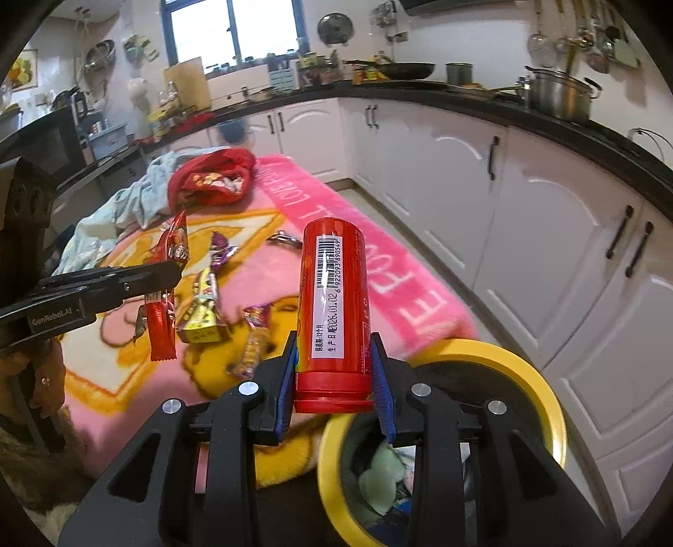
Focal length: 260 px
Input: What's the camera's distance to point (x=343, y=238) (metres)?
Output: About 0.121 m.
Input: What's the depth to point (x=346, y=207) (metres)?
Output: About 0.447 m.
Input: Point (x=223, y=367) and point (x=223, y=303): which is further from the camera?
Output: Point (x=223, y=303).
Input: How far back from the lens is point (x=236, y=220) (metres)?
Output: About 0.463 m.
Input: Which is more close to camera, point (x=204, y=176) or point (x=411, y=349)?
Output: Point (x=411, y=349).
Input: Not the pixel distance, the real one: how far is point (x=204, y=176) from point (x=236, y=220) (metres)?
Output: About 0.132 m.
